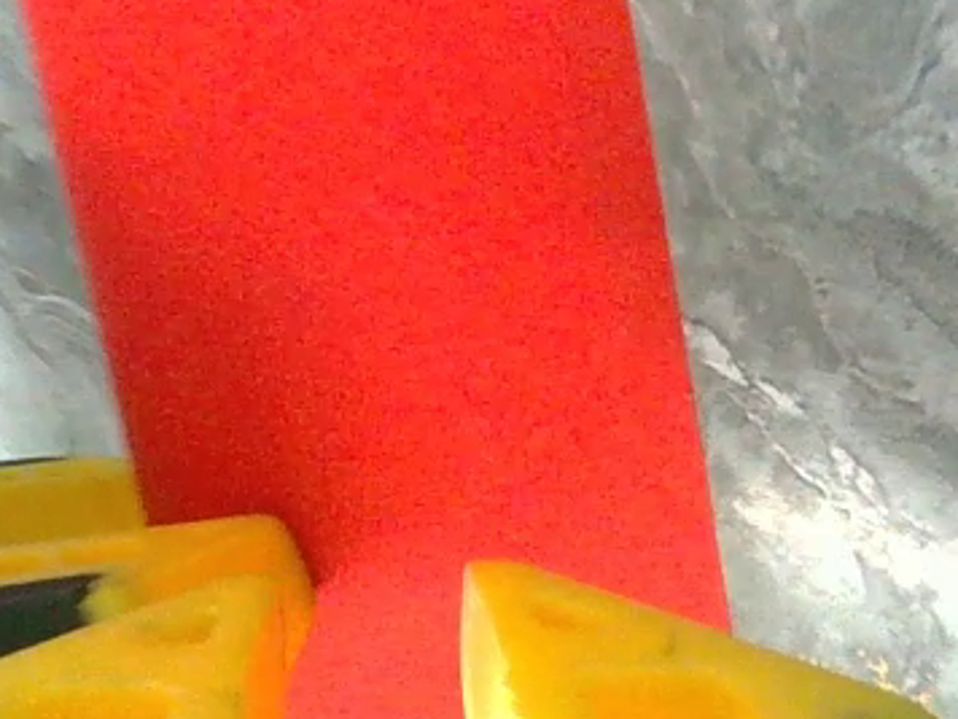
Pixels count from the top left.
how far should the hand go to the side and up or down to be in front of the red paper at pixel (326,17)
Measure in cm.
Answer: left 0.5 centimetres / up 3.9 centimetres
What's the depth to the red paper in cm?
Answer: 13.0 centimetres
